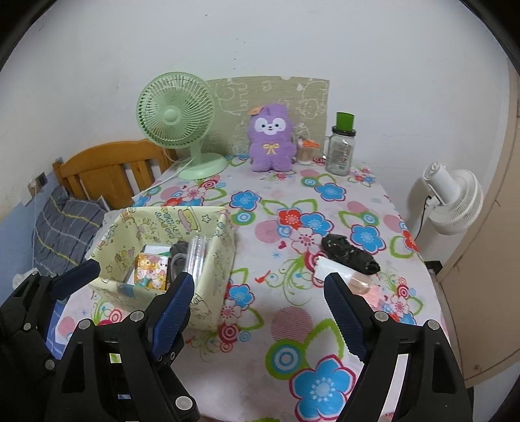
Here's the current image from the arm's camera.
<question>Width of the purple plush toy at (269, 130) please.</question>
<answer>12 cm</answer>
